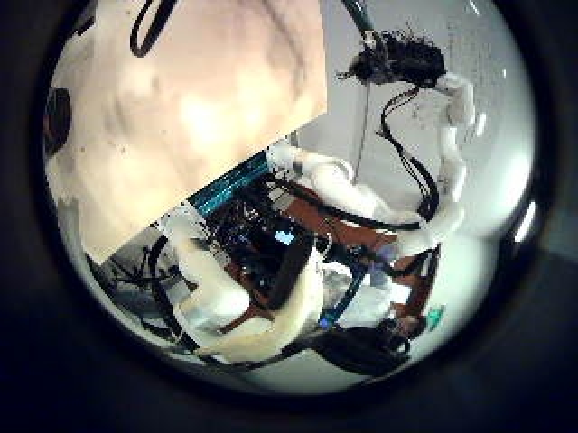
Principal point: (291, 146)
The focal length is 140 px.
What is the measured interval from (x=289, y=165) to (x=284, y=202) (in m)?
1.47

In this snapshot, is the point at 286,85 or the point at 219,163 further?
the point at 286,85

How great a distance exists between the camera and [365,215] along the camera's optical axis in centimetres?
27.5

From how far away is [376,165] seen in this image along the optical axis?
1.15 m

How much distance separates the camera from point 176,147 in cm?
25.1

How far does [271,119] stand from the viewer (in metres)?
0.46

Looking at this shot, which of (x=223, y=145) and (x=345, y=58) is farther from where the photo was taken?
(x=345, y=58)

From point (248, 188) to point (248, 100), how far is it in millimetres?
336

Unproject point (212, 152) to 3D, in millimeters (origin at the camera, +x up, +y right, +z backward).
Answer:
(-16, -205, -327)

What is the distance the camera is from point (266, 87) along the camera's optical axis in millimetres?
410

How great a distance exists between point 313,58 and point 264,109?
1.193 feet

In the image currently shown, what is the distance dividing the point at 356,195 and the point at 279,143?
36.0 centimetres

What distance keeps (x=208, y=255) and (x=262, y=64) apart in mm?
535

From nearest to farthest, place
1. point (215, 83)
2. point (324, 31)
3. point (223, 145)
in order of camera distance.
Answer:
point (215, 83)
point (223, 145)
point (324, 31)

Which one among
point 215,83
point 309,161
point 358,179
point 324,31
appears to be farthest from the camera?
point 358,179

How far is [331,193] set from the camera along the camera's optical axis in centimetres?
32.5

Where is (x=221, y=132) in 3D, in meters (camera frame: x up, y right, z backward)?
(0.036, -0.182, -0.334)

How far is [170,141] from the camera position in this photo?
0.24 meters

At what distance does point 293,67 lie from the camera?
0.48m

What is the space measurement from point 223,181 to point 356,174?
1327 millimetres

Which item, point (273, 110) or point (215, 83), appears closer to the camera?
point (215, 83)

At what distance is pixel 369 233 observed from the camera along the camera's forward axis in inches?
48.56

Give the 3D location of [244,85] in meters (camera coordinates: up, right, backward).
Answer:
(0.170, -0.129, -0.352)
